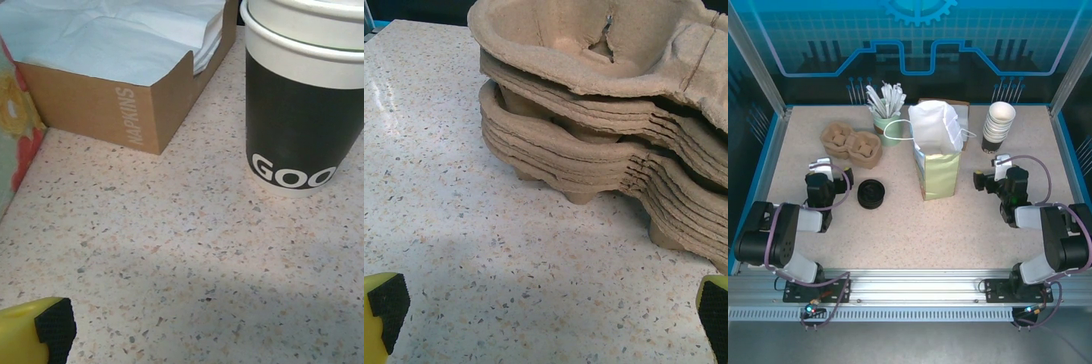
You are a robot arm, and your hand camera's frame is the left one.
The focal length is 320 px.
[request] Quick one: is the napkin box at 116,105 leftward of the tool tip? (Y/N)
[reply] Y
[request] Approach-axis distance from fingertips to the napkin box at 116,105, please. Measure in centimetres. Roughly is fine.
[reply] 15
